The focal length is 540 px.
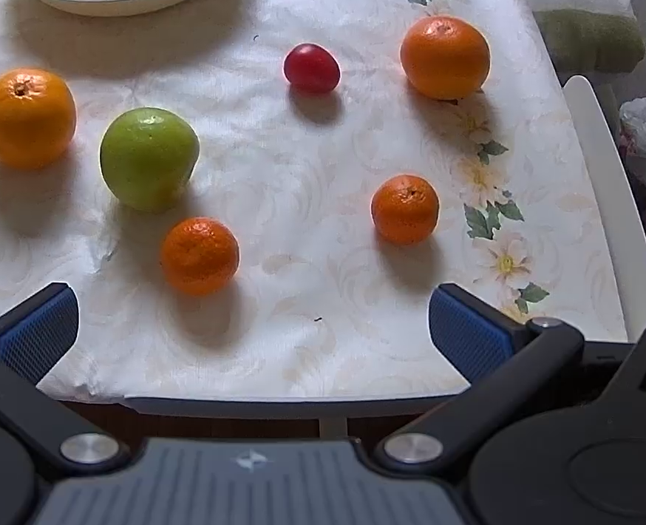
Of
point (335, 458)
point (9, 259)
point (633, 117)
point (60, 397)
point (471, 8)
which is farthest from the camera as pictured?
point (633, 117)

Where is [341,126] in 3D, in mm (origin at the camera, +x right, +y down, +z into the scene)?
(12, -80, 319)

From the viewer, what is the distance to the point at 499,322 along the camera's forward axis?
108 millimetres

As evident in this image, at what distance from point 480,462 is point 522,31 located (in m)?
0.384

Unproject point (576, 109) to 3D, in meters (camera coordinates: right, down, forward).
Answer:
(0.171, -0.093, 0.327)

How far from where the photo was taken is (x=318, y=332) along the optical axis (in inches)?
10.48

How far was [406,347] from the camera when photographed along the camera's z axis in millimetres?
269

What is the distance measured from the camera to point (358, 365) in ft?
0.856

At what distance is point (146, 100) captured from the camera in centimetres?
30.7

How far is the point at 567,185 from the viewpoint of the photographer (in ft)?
1.033

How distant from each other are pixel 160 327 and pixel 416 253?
0.136m

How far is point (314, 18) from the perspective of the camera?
1.158 feet

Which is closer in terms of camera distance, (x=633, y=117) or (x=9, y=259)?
(x=9, y=259)

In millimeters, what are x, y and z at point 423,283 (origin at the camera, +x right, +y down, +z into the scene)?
(52, 12, 285)

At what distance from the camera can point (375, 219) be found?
288mm

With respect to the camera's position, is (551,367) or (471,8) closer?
(551,367)

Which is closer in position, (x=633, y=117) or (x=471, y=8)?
(x=471, y=8)

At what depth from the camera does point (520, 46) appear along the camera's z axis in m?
0.361

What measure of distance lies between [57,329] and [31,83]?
197mm

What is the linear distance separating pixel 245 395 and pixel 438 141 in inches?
7.34

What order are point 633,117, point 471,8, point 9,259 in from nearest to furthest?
point 9,259 < point 471,8 < point 633,117

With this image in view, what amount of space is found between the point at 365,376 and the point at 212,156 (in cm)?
14.4

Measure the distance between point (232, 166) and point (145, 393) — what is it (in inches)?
5.18
